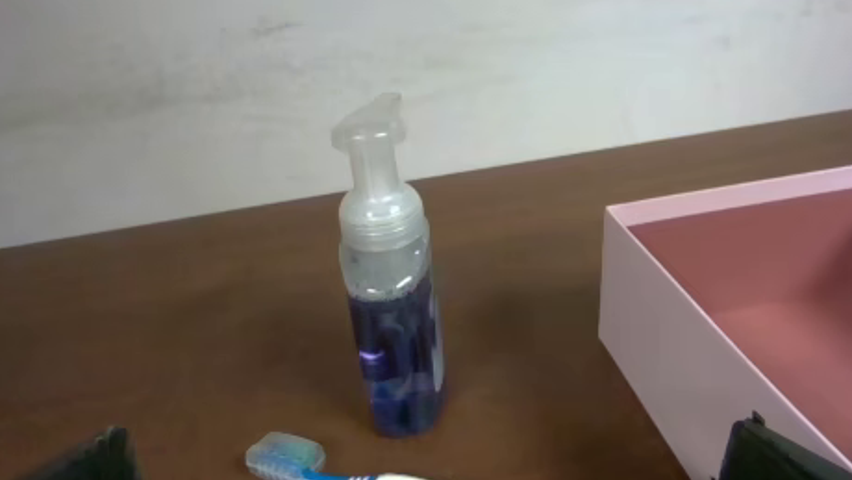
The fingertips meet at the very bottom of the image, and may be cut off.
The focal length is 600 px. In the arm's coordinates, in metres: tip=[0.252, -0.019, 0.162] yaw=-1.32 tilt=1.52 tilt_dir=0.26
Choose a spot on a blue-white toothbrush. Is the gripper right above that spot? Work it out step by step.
Blue-white toothbrush: pixel (282, 458)
Going straight down, the gripper lands: below the image
Offset right in the image ≈ -0.095 m
Offset up in the image ≈ 0.149 m
Image right, in the arm's axes = (cos(yaw), sin(yaw)) = (cos(-1.32), sin(-1.32)) = (0.248, -0.969)
Image up, in the arm's axes = (-sin(yaw), cos(yaw)) = (0.969, 0.248)
Move = offset right × image right + offset up × image up = -0.095 × (0.248, -0.969) + 0.149 × (0.969, 0.248) = (0.121, 0.129) m
New position = tip + move = (0.252, -0.019) + (0.121, 0.129) = (0.373, 0.110) m
Distance to move = √(0.121² + 0.129²) = 0.177 m
Lined up (within 0.02 m)? 0.177 ≥ 0.02, so no
